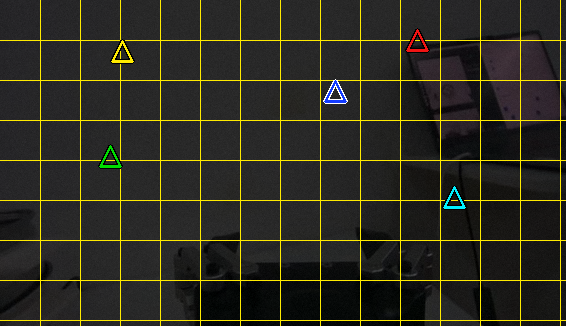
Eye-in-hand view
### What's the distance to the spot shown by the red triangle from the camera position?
706 millimeters.

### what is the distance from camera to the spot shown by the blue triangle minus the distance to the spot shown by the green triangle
The spot shown by the blue triangle is farther by 92 millimeters.

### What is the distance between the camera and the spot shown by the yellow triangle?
I'd estimate 559 millimeters.

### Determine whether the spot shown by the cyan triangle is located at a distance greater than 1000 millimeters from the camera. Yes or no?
No

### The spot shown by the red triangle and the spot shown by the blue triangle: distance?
I'd say 248 millimeters.

